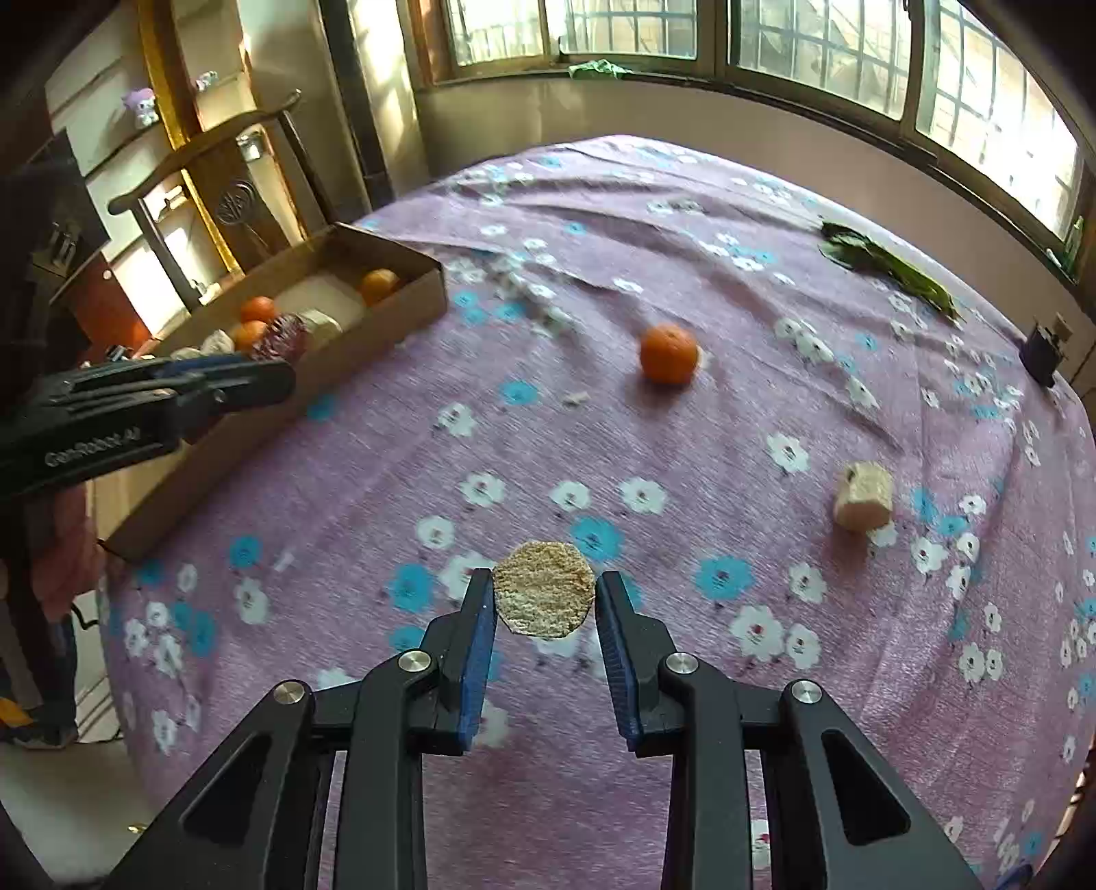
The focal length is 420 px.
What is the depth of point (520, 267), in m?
0.29
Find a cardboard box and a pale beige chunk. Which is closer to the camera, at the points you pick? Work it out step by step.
Cardboard box: at (306, 276), depth ≈ 34.7 cm
Pale beige chunk: at (546, 582), depth ≈ 11.5 cm
Comparison: 11.5 < 34.7
Closer to the camera: pale beige chunk
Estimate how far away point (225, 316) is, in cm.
30.5
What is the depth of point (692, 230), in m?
0.34
